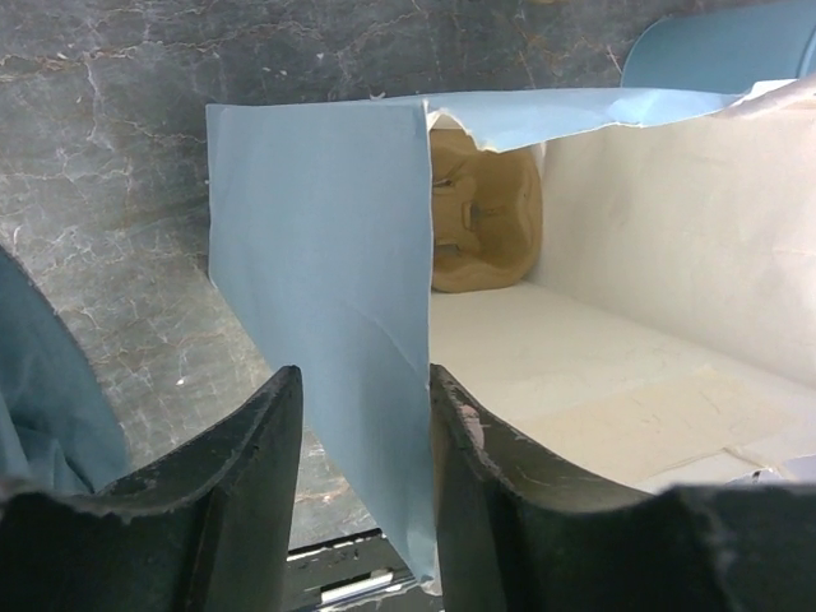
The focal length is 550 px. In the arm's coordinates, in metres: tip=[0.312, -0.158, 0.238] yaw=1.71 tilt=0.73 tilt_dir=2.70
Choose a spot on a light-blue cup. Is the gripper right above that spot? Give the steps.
Light-blue cup: at (726, 50)
Spot straight below the gripper: (361, 376)
Error right in the image ≈ 0.350 m
Error up in the image ≈ 0.121 m
Image right, in the arm's axes = (cos(yaw), sin(yaw)) = (cos(1.71), sin(1.71)) = (-0.139, 0.990)
Image up, in the arm's axes = (-sin(yaw), cos(yaw)) = (-0.990, -0.139)
Move = error right × image right + error up × image up = 0.350 × (-0.139, 0.990) + 0.121 × (-0.990, -0.139) = (-0.168, 0.330) m
Target = tip + move = (0.312, -0.158) + (-0.168, 0.330) = (0.144, 0.172) m
Length of the move = √((-0.168)² + 0.330²) = 0.370 m
Lined up (within 0.02 m)? 0.370 ≥ 0.02, so no
